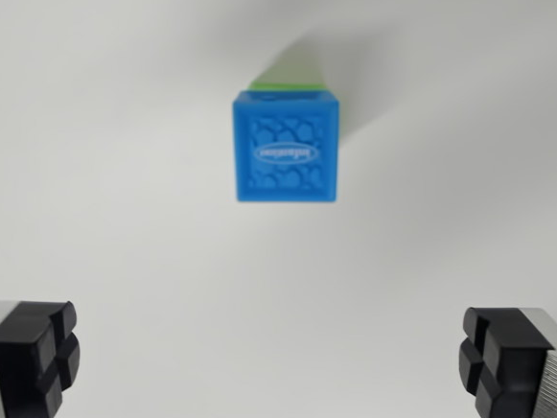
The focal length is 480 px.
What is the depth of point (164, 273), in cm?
39.1
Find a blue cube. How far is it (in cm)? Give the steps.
Location: (286, 129)
Endpoints: (235, 145), (336, 145)
Span in the image = 336 - 235 = 101 px
True span ~ 5.3 cm
Depth = focal length * true span / span in the image = 480 * 5.3 / 101 = 25.2 cm
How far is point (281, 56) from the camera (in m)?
0.336
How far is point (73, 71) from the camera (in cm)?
34.3
